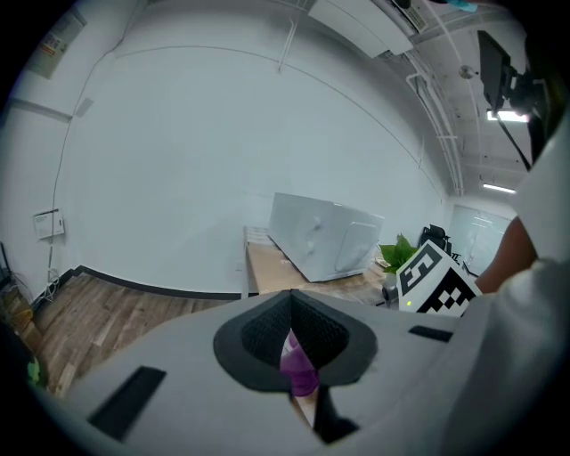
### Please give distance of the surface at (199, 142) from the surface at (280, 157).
roughly 58.0 centimetres

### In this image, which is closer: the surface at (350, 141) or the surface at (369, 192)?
The surface at (350, 141).

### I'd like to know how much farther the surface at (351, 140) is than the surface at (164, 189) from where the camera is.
Roughly 38.0 centimetres.

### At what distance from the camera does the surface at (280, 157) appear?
94.4 centimetres or so.

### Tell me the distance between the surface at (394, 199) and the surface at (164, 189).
It comes to 248.7 centimetres.

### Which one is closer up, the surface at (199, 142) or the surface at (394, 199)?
Looks like the surface at (199, 142).

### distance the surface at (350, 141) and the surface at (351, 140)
I get 1.7 centimetres.

